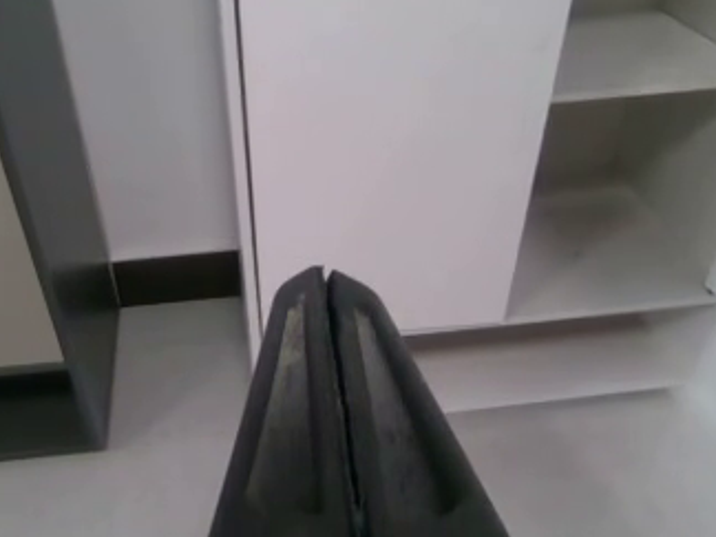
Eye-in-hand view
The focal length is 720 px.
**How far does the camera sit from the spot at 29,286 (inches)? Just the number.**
22.8

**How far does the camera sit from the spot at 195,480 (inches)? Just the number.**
27.8

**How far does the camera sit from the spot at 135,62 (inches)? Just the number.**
29.1

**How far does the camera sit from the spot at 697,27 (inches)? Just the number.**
29.1

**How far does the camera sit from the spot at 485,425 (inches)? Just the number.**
31.0

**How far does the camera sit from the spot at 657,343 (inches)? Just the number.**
33.3

